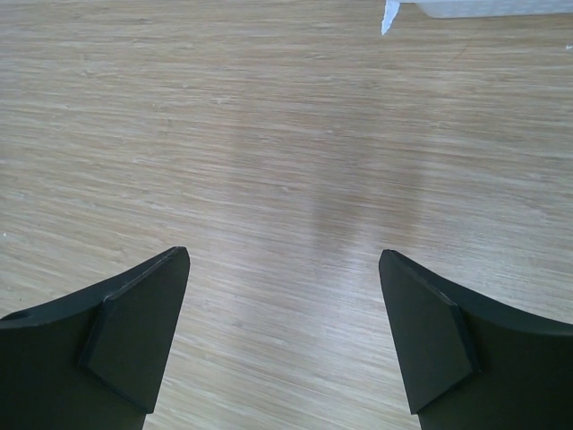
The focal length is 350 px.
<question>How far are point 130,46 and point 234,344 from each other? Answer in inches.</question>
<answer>Approximately 11.7 in</answer>
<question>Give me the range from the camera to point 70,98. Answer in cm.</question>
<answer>Approximately 36.0 cm</answer>
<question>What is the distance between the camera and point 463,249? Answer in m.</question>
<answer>Approximately 0.247 m</answer>
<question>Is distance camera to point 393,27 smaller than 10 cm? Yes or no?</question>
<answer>No</answer>
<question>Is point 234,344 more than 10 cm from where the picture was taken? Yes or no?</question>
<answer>Yes</answer>
